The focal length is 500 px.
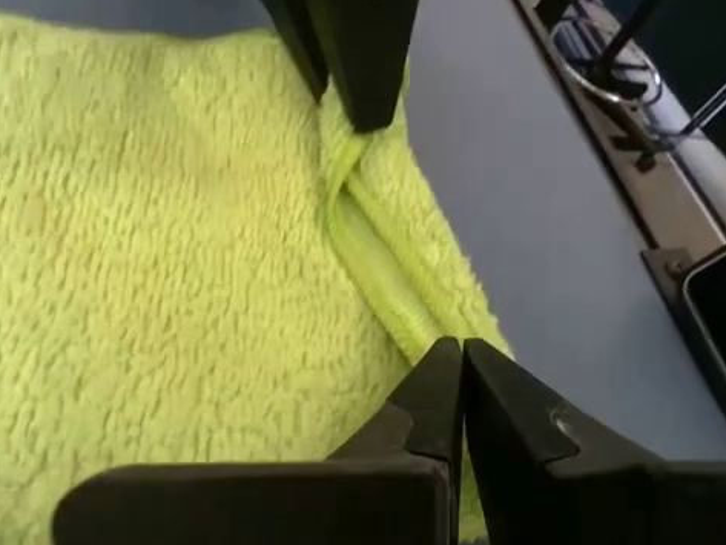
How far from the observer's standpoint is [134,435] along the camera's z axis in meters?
0.10

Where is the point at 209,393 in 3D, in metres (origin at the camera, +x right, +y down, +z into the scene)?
(-0.033, 0.027, 0.113)

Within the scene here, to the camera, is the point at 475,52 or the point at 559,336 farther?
the point at 475,52

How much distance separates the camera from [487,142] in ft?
0.63

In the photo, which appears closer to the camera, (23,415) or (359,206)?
(23,415)

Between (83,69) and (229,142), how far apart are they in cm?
4.5

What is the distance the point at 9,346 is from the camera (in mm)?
108

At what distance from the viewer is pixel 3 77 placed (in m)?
0.14

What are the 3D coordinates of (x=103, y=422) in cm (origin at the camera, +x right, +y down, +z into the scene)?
(-5.1, 3.0, 10.4)

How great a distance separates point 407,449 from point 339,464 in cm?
2.6

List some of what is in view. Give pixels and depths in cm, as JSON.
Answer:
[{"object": "ridge", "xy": [372, 243], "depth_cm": 14.4}]

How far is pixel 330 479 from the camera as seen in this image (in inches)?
1.38

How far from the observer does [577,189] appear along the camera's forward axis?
19.2 centimetres

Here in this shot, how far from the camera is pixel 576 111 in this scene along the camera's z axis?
220mm

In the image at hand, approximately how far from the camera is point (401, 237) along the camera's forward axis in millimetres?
139

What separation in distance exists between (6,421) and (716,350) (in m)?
0.18

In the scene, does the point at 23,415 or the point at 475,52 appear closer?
the point at 23,415

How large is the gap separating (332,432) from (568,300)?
0.09m
